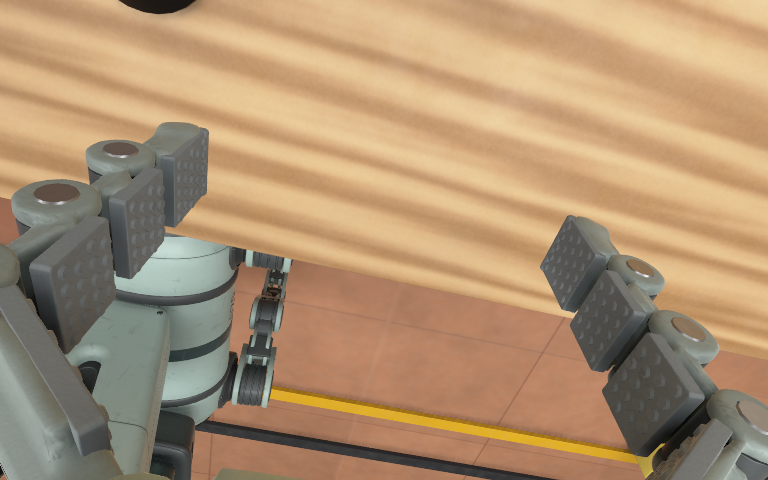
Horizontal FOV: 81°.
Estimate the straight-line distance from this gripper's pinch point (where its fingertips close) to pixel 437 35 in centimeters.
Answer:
29.2

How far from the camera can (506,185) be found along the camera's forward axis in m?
0.46

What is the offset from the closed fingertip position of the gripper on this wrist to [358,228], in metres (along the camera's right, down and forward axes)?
(-0.029, 0.000, 0.345)

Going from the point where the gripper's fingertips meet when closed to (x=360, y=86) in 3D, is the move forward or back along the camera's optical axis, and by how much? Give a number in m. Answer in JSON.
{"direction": "forward", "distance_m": 0.263}

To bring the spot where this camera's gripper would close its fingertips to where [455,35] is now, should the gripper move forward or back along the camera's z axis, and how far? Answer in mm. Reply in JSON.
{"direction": "forward", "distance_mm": 238}

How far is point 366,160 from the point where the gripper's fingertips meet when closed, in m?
0.31

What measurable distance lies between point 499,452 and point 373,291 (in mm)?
1064

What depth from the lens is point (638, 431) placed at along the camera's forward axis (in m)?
0.10

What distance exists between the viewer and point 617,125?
0.43m

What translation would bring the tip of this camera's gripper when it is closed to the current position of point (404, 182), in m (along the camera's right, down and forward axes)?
(0.020, -0.046, 0.314)

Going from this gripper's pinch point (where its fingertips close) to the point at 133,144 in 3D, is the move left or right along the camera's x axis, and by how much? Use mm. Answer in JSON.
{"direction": "left", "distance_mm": 65}

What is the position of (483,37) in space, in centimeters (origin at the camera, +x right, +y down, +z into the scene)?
(8.5, -17.3, 38.8)

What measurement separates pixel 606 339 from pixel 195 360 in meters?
0.83

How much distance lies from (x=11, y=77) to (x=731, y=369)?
2185 millimetres

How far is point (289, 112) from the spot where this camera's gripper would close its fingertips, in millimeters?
311

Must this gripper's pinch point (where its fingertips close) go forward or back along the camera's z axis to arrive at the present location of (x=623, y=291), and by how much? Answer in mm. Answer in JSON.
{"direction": "back", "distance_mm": 33}

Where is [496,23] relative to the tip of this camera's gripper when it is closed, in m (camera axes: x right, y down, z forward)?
(0.094, -0.170, 0.232)

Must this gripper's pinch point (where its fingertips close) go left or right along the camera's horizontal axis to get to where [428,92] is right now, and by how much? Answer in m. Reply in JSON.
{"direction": "right", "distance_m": 0.039}

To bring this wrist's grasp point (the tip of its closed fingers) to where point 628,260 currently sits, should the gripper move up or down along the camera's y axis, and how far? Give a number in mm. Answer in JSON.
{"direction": "down", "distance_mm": 18}

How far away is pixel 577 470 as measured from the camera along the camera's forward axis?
208.1 centimetres
